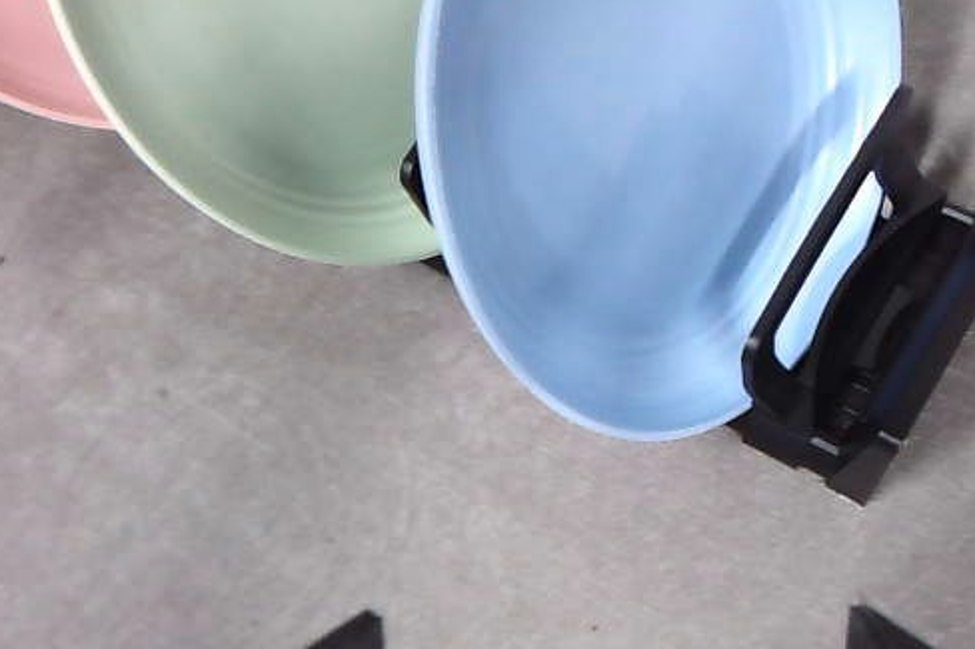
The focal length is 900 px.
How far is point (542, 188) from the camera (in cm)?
26.8
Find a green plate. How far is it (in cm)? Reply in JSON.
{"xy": [250, 70], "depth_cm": 31.0}
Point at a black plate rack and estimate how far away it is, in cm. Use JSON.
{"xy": [832, 416], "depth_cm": 31.8}
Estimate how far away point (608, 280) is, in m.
0.296
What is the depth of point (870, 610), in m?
0.319
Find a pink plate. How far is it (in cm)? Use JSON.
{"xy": [16, 60], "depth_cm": 35.3}
